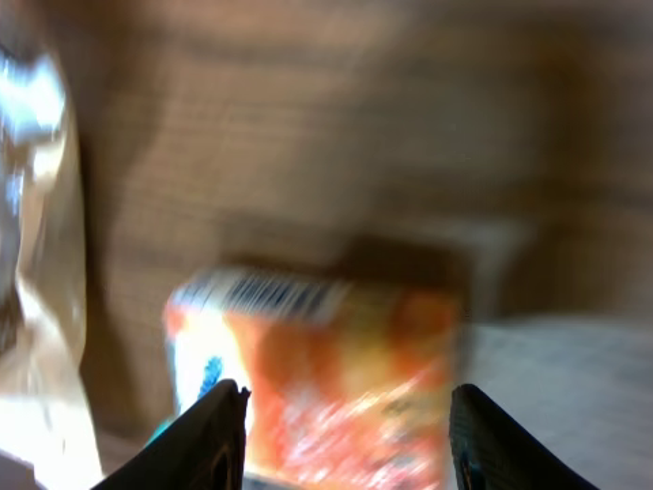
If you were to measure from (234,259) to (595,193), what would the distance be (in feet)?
0.321

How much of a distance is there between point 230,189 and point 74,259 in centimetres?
6.6

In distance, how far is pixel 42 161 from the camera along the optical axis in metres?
0.109

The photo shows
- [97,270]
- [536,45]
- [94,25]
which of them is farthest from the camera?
[97,270]

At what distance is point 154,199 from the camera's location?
141 millimetres

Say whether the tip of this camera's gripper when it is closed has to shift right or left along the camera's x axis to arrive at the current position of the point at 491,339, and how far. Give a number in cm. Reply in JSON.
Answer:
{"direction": "right", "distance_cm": 3.5}

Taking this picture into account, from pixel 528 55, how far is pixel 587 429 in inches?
3.61

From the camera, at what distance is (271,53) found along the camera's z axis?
107 mm

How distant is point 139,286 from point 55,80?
79mm

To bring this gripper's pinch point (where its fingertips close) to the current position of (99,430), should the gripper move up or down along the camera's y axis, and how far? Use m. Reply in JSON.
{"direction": "down", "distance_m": 0.052}

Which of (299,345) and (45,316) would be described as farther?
(45,316)

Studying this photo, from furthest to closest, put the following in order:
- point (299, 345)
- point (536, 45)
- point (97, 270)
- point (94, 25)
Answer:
point (97, 270) → point (94, 25) → point (299, 345) → point (536, 45)

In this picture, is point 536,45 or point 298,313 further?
point 298,313

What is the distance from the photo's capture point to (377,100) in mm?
100

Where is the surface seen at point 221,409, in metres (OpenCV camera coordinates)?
(-0.019, 0.029, 0.081)

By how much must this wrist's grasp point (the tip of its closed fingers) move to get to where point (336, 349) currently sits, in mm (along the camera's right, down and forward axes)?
(-5, -11, 4)

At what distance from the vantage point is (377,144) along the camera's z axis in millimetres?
104

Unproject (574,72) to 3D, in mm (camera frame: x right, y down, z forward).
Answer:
(48, -33, 81)

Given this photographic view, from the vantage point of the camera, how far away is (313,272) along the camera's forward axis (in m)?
0.125

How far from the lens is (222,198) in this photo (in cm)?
12.9

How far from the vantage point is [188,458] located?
0.066 meters

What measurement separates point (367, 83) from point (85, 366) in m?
0.174

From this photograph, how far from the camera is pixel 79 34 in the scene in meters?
0.130

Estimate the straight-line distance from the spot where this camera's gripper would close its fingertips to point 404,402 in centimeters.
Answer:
1.1

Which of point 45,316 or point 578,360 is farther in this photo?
point 45,316

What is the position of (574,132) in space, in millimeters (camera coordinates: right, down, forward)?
(50, -23, 84)
